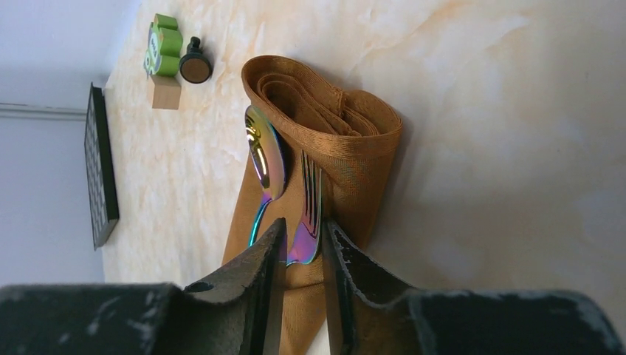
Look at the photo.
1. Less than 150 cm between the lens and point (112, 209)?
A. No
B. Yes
B
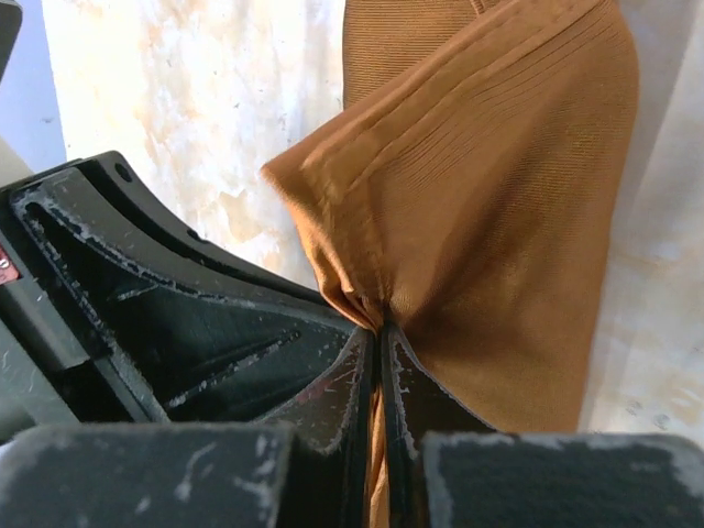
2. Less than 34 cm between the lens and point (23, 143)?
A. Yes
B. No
B
